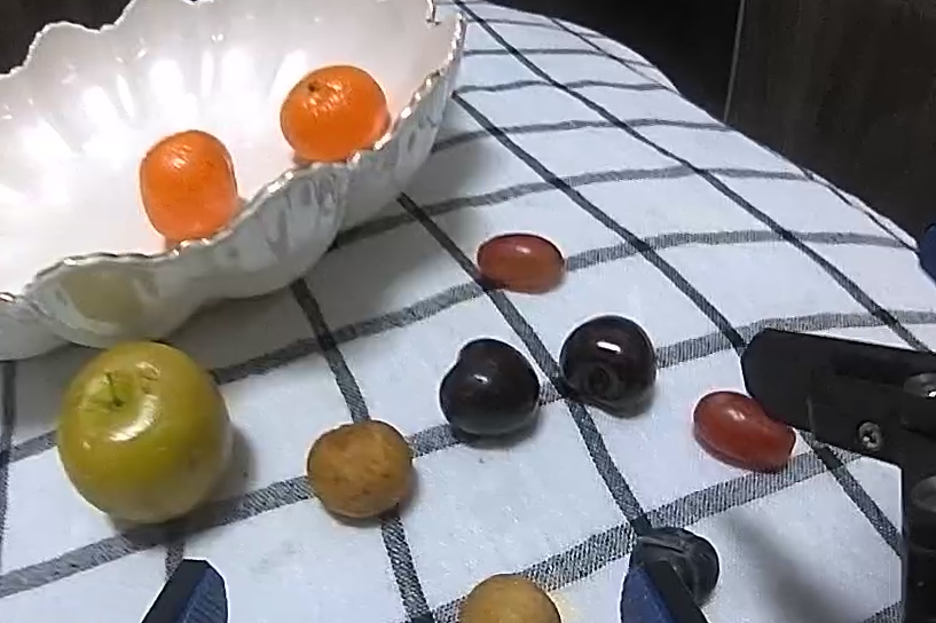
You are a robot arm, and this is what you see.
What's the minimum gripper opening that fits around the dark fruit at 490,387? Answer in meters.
~0.027 meters
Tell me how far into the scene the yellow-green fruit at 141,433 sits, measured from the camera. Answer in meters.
~0.162 meters
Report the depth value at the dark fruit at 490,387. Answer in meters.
~0.186 meters
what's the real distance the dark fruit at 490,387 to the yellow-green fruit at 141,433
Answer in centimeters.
~9.1 centimeters
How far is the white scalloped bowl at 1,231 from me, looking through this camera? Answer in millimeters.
~291 millimeters
